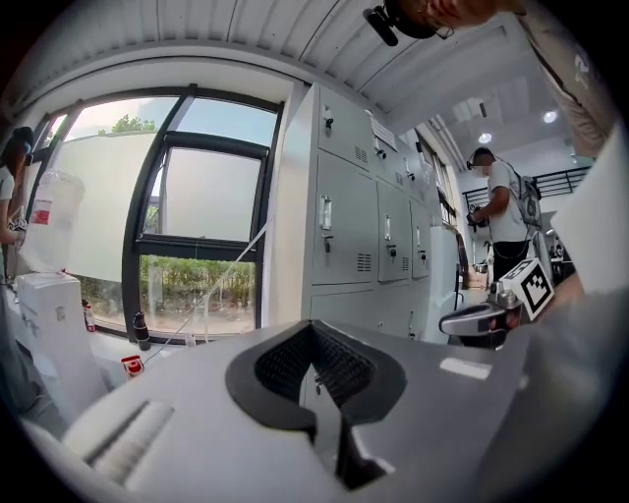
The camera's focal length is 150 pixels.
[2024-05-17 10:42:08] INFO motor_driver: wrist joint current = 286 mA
which one closer to camera, the surface at (259, 212) or the surface at (396, 205)?
Answer:
Checking the surface at (259, 212) against the surface at (396, 205), the one with less depth is the surface at (396, 205).
Tell me how far into the scene the surface at (280, 302) sits, measured from the camera.
Answer:
The distance from the camera to the surface at (280, 302) is 54.9 cm.
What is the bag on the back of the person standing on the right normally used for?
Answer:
Carrying belongings
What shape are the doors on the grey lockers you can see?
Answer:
The locker doors are rectangular.
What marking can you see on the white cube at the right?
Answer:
It has a black-and-white square marker pattern on its face.
Looking at this photo, what's the depth of the closed doors near (344, 212)?
Answer:
The closed doors near (344, 212) sit 47.5 cm from the camera.
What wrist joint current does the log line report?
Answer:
286 mA
